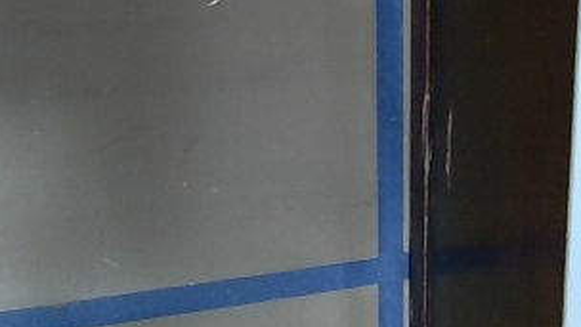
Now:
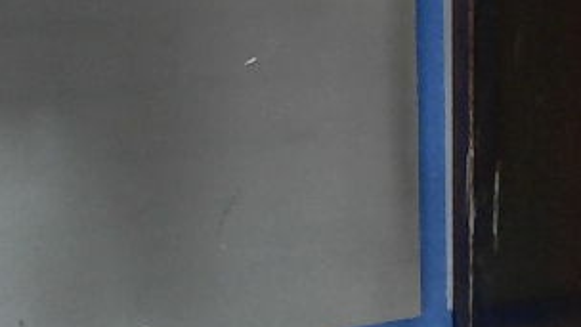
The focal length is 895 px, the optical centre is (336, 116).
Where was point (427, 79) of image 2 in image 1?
[385, 26]
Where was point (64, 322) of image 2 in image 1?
[28, 254]
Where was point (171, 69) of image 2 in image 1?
[135, 9]
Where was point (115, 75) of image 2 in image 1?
[80, 13]
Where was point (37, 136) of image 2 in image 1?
[3, 71]
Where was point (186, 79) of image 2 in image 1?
[150, 19]
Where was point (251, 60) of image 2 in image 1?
[214, 2]
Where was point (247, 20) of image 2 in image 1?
out of view
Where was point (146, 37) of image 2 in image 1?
out of view
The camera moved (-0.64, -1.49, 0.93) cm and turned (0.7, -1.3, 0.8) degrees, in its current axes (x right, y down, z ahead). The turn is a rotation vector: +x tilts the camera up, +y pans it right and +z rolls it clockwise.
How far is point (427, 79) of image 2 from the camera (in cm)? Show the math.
Same point in image 1: (385, 26)
Lens distortion: small
Corrected for the turn = (385, 26) rotated by (-0.7, 1.3, -0.8) degrees = (404, 36)
Parallax in y = 36 − 79 = -43 px
Pixels from centre = 36 − 116 = -80 px
Depth = (focal length × move down − pixels from centre × move ahead) ÷ parallax = (895 × (-1.49) − (-80) × 0.93) ÷ (-43) = (-1333.55 − (-74.4)) ÷ (-43) = -1259.15 ÷ (-43) = 29.3 cm
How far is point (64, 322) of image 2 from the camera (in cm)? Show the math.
Same point in image 1: (28, 254)
Lens distortion: small
Corrected for the turn = (28, 254) rotated by (-0.7, 1.3, -0.8) degrees = (52, 268)
Parallax in y = 268 − 322 = -54 px
Pixels from centre = 268 − 116 = 152 px
Depth = (focal length × move down − pixels from centre × move ahead) ÷ parallax = (895 × (-1.49) − 152 × 0.93) ÷ (-54) = (-1333.55 − 141.36) ÷ (-54) = -1474.91 ÷ (-54) = 27.3 cm
